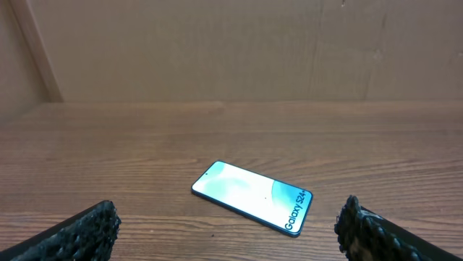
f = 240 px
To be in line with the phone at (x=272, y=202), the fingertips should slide 2.1 in right.
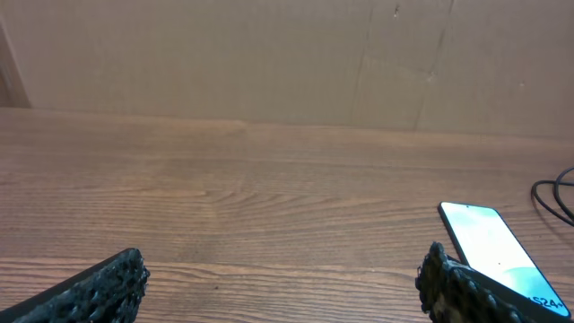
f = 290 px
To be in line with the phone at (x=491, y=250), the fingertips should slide 9.1 in right.
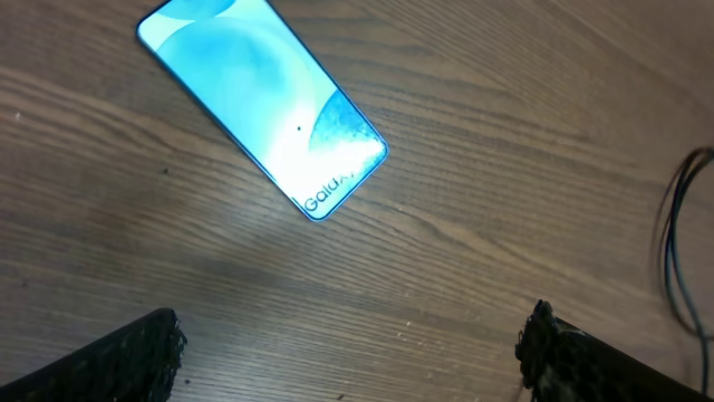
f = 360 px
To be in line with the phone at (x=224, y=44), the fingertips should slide 3.1 in left.
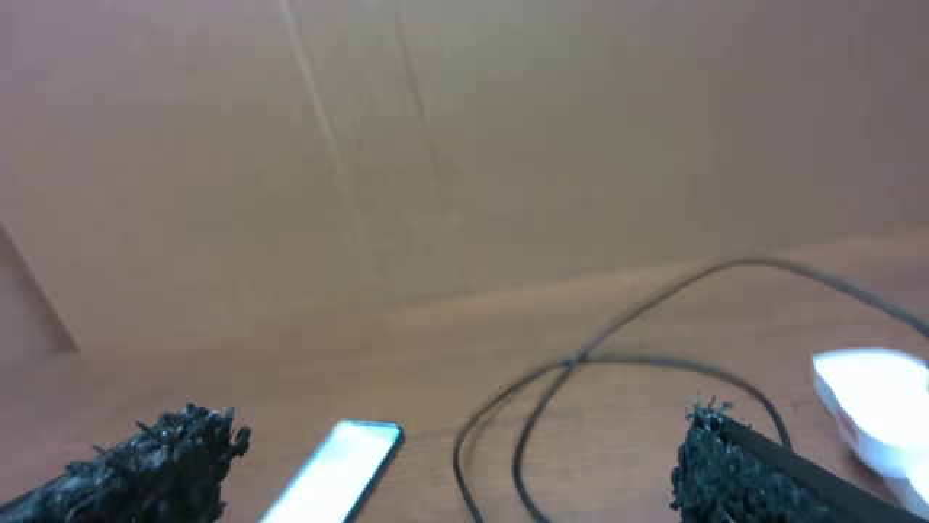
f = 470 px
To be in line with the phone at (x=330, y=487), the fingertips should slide 4.3 in left.
